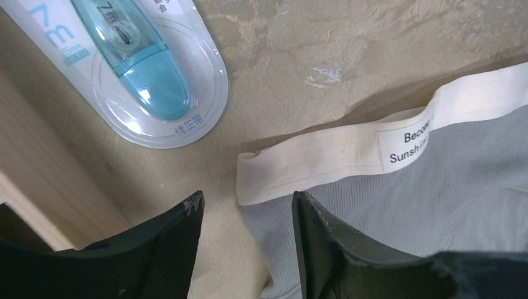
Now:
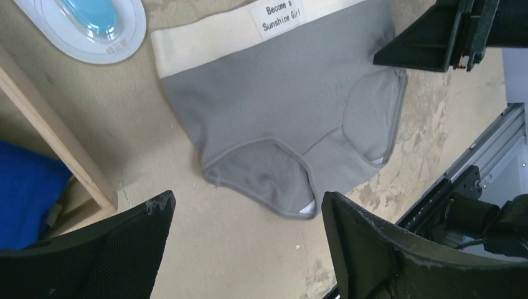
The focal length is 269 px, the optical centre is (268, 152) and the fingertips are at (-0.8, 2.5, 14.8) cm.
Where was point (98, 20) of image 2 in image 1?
[168, 97]
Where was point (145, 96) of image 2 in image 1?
[220, 180]
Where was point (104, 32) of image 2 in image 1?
[175, 109]
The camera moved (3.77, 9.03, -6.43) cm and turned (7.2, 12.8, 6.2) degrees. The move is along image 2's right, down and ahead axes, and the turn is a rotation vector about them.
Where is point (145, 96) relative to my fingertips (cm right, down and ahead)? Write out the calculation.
In image 1: (220, 180)
Lens distortion: small
Corrected for the turn = (220, 180) rotated by (-7.2, -12.8, -6.2) degrees = (158, 227)
Shift in y = 227 - 96 = 131 px
Pixels from centre = 227 - 152 = 75 px
Depth = (focal length * move down - pixels from centre * move ahead) / shift = (269 * 9.03 - 75 * (-6.43)) / 131 = (2429.07 - (-482.25)) / 131 = 2911.32 / 131 = 22.2 cm
Right of the camera = (x - centre x) * depth / focal length = (145 - 268) * 22.2 / 269 = -10.2 cm
Down from the camera = (y - centre y) * depth / focal length = (96 - 152) * 22.2 / 269 = -4.6 cm
Offset = (right, down, depth) - fingertips = (-10.2, -4.6, 22.2) - (-0.8, 2.5, 14.8) = (-9.4, -7.1, 7.4) cm
Is that point where the fingertips would close? no
